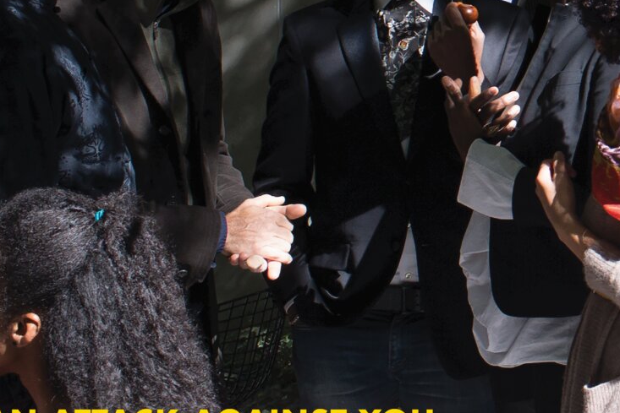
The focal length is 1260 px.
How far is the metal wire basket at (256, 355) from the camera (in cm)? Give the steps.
Edge pixels: (250, 293), (252, 400)
Actual span ~ 33.3 cm
Span in the image = sqrt((252 - 250)**2 + (400 - 293)**2) = 107 px
Depth = focal length * actual span / span in the image = 1260 * 33.3 / 107 = 392.1 cm
